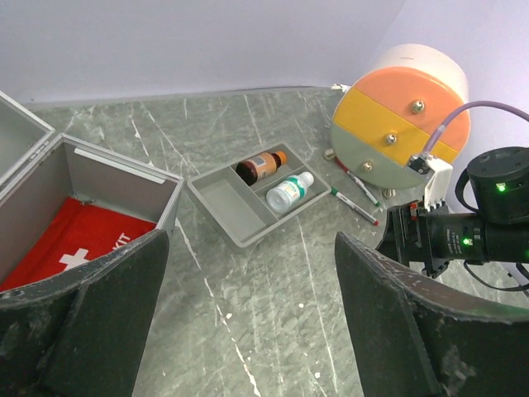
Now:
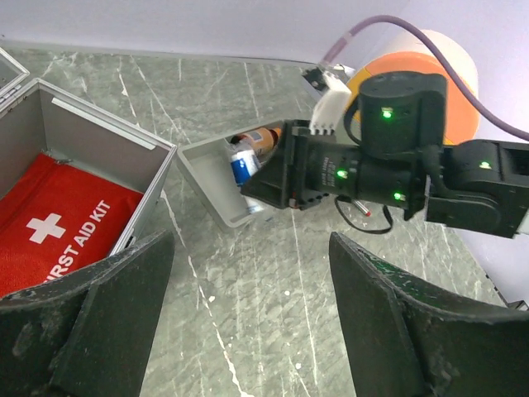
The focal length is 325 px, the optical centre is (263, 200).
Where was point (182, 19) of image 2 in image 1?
[183, 64]
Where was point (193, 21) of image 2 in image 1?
[193, 64]
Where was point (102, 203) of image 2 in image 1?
[122, 236]
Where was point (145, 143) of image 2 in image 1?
[156, 178]
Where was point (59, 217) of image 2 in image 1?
[87, 251]
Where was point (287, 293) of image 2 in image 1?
[301, 305]
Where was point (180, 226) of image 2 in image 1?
[195, 250]
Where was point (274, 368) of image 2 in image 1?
[293, 378]
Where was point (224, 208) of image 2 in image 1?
[235, 230]
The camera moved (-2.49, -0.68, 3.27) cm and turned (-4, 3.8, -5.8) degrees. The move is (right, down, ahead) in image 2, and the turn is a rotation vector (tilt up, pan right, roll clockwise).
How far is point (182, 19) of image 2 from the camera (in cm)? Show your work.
Same point in image 1: (183, 64)
Lens distortion: small
With the camera's turn undone = (183, 64) rotated by (4, -3.8, 5.8) degrees = (173, 25)
Shift in x = 173 - 182 = -9 px, too small to triangulate
Depth ≈ 58.7 cm
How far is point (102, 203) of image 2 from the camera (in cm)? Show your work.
Same point in image 1: (122, 236)
Lens distortion: small
With the camera's turn undone = (122, 236) rotated by (4, -3.8, 5.8) degrees = (94, 198)
Shift in x = 94 - 102 = -8 px, too small to triangulate
Depth ≈ 38.0 cm
